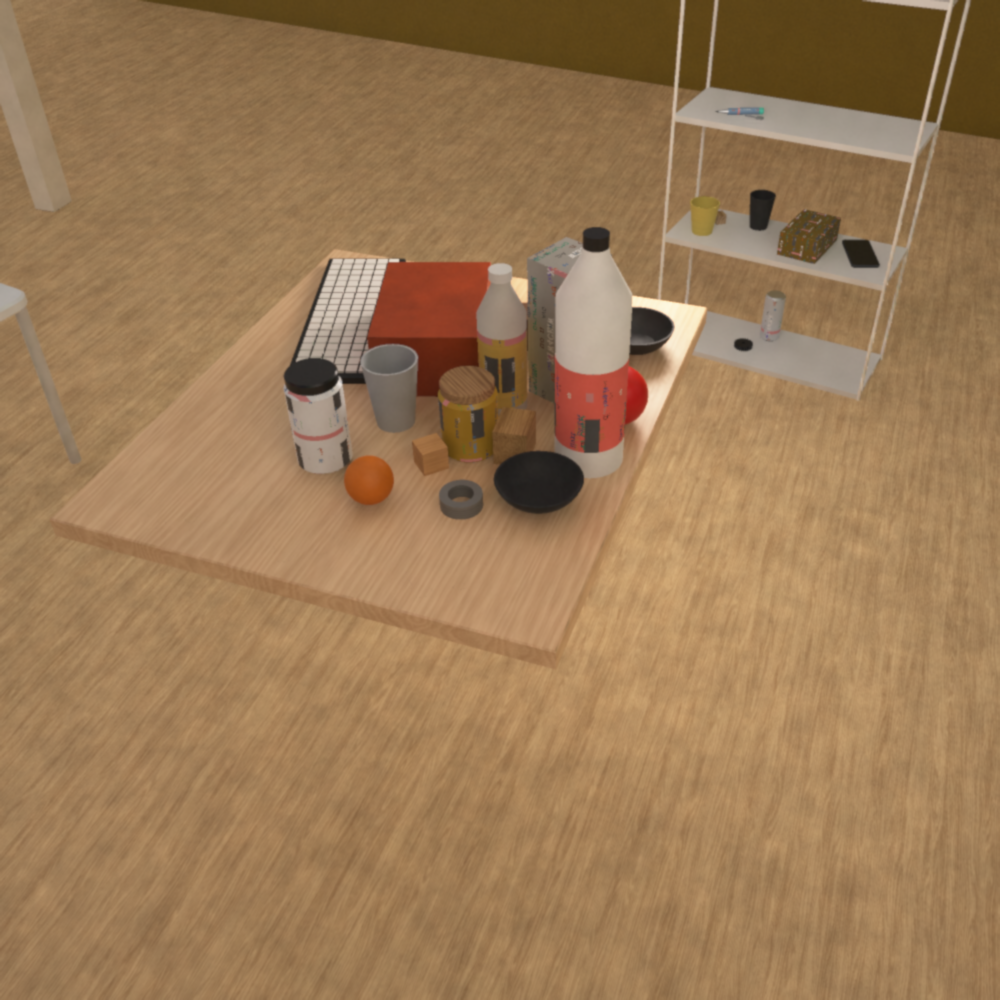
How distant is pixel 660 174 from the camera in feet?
12.504

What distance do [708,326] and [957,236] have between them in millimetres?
1042

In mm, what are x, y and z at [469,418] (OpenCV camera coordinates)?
(-38, -101, 1291)

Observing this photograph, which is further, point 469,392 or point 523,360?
point 523,360

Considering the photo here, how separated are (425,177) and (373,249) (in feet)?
1.913

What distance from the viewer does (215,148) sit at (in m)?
4.117

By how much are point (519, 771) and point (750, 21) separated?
3487 mm

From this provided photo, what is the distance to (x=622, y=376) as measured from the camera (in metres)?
1.234

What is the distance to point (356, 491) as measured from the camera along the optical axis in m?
1.249

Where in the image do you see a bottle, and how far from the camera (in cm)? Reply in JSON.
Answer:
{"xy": [504, 338], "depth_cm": 133.5}

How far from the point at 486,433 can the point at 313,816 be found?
85.1 centimetres

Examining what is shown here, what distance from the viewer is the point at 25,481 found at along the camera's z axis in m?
2.533

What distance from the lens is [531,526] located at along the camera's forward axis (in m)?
1.246

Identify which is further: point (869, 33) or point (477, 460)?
point (869, 33)

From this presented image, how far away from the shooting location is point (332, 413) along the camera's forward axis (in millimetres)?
1276

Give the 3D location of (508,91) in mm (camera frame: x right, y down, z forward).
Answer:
(37, -1770, 4521)

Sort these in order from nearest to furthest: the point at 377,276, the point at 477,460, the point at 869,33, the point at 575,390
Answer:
1. the point at 575,390
2. the point at 477,460
3. the point at 377,276
4. the point at 869,33

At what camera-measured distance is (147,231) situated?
11.699 ft

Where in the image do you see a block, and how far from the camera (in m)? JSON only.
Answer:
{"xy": [513, 433], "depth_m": 1.303}
